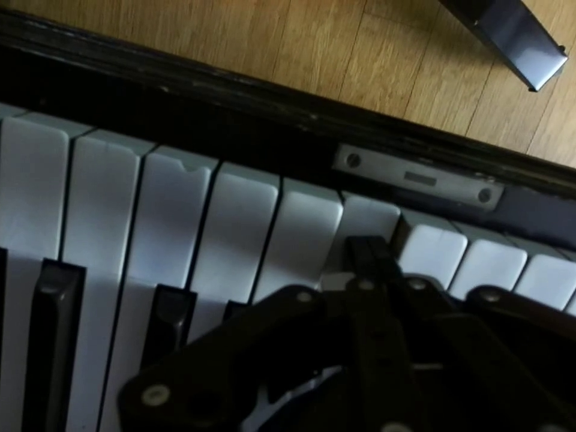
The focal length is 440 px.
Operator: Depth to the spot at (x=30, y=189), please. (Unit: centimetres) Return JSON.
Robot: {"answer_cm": 14.9}
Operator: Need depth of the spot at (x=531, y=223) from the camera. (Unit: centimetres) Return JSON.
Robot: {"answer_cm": 18.0}
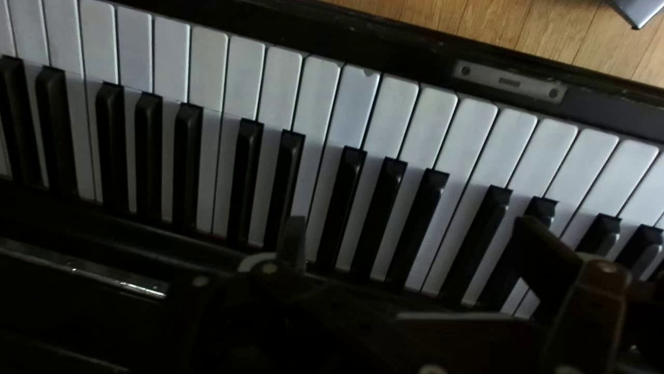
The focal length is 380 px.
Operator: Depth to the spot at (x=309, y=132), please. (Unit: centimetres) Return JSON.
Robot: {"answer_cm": 24.4}
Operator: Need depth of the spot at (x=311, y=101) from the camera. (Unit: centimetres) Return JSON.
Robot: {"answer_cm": 23.5}
